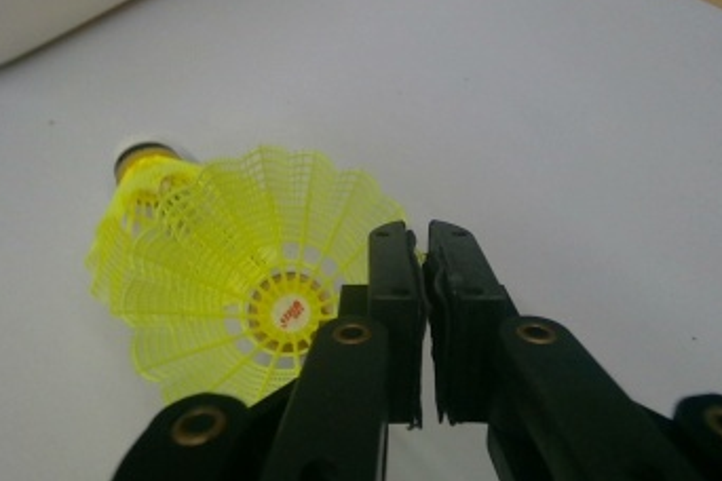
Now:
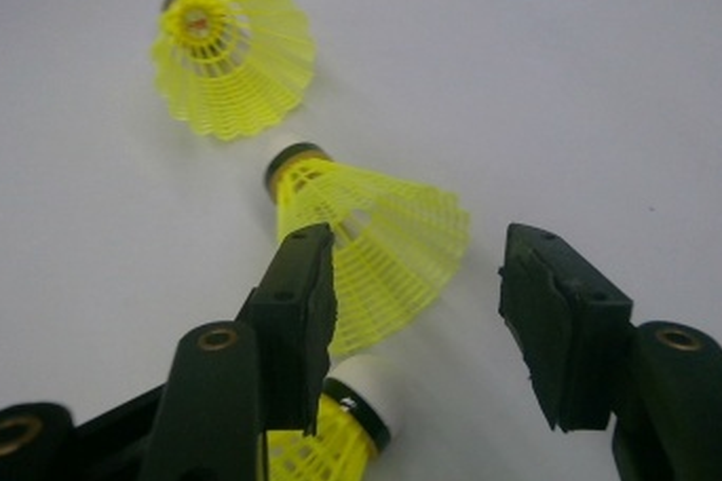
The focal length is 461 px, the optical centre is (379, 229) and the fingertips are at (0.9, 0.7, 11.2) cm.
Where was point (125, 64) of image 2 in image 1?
[77, 227]
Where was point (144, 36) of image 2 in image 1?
[98, 190]
